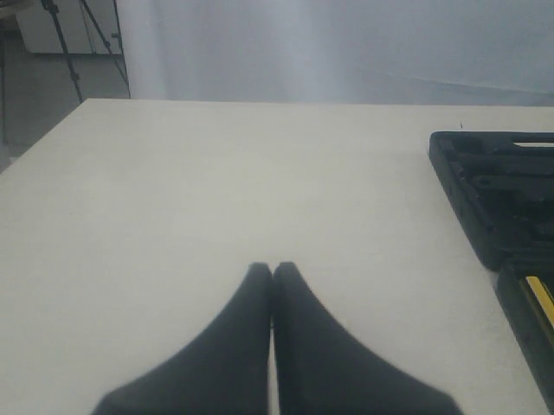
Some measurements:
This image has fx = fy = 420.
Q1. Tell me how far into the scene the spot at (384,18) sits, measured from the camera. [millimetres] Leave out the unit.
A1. 873

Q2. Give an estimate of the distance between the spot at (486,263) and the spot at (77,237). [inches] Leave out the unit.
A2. 14.1

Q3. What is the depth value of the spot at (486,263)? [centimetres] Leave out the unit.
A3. 34.6

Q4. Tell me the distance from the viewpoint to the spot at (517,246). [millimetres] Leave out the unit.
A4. 332

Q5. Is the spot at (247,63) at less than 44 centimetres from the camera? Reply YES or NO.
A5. NO

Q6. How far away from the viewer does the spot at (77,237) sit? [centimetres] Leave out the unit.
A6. 40.1

